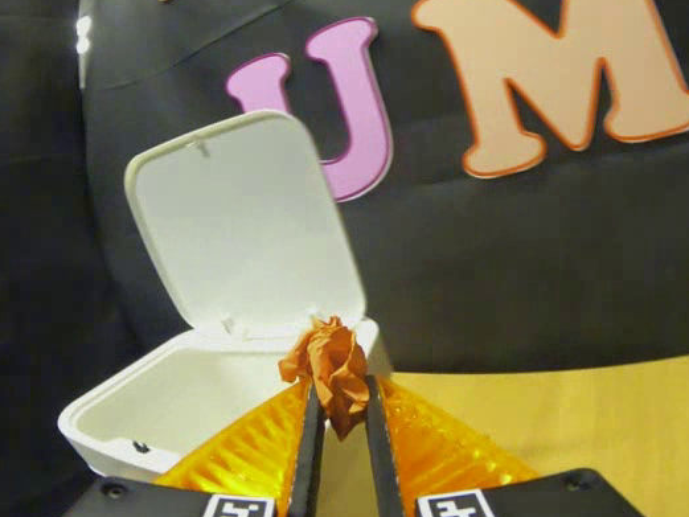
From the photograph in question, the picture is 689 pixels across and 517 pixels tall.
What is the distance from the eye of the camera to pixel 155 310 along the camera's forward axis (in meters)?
1.09

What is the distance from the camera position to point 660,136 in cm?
49.9

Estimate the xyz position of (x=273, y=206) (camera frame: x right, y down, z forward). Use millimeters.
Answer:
(-60, -50, 364)

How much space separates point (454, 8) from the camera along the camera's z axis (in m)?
0.57

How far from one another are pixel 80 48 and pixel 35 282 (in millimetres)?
807

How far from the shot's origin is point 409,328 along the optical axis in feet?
2.69

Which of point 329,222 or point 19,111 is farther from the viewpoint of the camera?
point 19,111

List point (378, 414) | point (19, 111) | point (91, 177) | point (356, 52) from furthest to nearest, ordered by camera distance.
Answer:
point (91, 177), point (19, 111), point (356, 52), point (378, 414)

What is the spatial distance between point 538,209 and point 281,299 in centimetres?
44.9

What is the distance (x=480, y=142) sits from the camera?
640 millimetres

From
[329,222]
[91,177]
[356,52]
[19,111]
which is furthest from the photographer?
[91,177]

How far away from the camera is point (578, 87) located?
53.5 centimetres

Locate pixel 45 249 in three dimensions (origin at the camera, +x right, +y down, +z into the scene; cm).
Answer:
(-75.4, -1.2, 91.5)

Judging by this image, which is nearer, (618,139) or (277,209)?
(277,209)

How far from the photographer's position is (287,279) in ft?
1.29

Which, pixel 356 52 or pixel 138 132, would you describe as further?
pixel 138 132

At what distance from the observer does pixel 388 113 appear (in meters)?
0.69

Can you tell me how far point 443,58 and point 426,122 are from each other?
0.12 meters

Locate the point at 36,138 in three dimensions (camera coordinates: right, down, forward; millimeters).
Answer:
(-810, -342, 892)

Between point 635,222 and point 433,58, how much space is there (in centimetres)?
43.7

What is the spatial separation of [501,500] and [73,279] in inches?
46.07

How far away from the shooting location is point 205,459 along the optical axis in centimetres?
10.5

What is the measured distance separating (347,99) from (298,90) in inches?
4.27
